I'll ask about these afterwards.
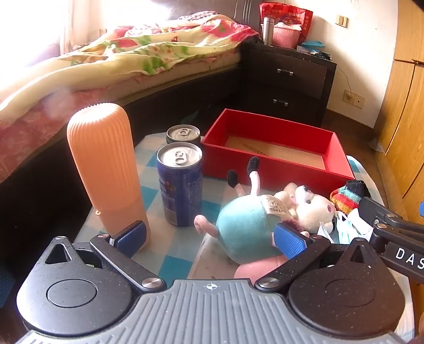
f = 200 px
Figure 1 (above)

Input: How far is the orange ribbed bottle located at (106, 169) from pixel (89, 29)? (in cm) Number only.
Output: 306
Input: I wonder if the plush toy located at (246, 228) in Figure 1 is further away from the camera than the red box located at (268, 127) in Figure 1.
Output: No
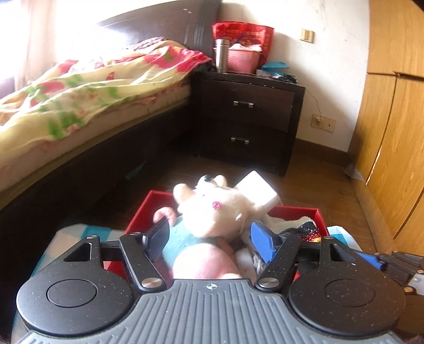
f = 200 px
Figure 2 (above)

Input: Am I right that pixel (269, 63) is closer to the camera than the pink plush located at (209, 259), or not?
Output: No
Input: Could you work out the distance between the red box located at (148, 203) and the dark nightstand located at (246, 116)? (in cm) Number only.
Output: 71
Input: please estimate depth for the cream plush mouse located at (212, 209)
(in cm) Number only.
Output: 19
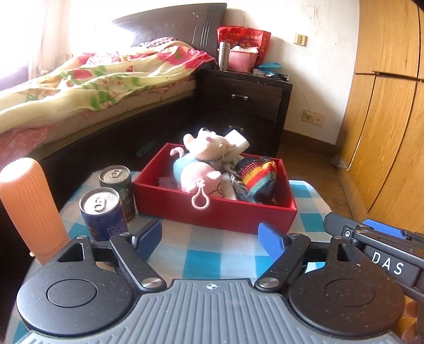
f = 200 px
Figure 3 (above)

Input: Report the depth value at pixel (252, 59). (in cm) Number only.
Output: 104
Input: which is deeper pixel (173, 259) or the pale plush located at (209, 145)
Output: pale plush located at (209, 145)
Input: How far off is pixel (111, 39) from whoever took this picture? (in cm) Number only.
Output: 132
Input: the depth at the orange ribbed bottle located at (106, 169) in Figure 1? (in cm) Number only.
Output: 14
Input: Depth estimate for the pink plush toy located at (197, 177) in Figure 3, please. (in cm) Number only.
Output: 31
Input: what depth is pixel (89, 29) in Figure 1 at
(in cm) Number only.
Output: 175
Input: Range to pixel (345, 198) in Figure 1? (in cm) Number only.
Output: 25
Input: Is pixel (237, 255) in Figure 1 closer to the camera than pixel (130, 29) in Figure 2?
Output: Yes
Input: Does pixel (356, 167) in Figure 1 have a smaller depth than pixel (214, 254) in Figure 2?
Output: No
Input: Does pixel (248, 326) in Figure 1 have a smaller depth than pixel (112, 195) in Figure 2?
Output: Yes
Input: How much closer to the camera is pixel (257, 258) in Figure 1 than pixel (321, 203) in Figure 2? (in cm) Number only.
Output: 63
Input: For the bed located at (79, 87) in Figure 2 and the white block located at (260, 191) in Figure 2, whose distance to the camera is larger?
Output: bed
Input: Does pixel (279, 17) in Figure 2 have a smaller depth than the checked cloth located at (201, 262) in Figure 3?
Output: No
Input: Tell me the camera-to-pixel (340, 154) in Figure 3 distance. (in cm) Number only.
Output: 109
